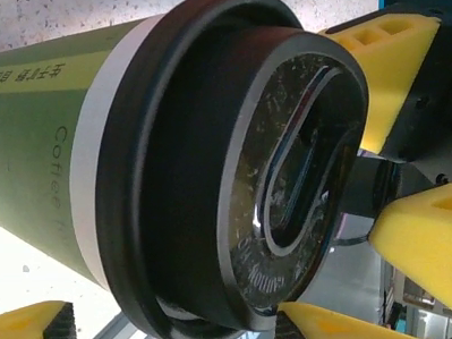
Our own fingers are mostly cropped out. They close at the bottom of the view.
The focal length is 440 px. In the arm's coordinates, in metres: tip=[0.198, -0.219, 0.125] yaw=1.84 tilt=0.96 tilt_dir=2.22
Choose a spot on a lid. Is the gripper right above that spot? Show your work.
Lid: pixel (257, 174)
Going straight down, the gripper lands at: (172, 323)
Error right in the image: about 0.006 m
Error up in the image: about 0.034 m
Image right, in the arm's axes = (cos(yaw), sin(yaw)) = (cos(1.84), sin(1.84)) = (-0.266, 0.964)
Image up, in the arm's axes = (-sin(yaw), cos(yaw)) = (-0.964, -0.266)
Move = error right * image right + error up * image up = 0.006 * (-0.266, 0.964) + 0.034 * (-0.964, -0.266) = (-0.034, -0.003) m
Target = tip + move = (0.198, -0.219) + (-0.034, -0.003) = (0.164, -0.222) m
Length of the move = sqrt((-0.034)^2 + (-0.003)^2) = 0.034 m
Lined up (within 0.02 m)? 0.034 >= 0.02, so no
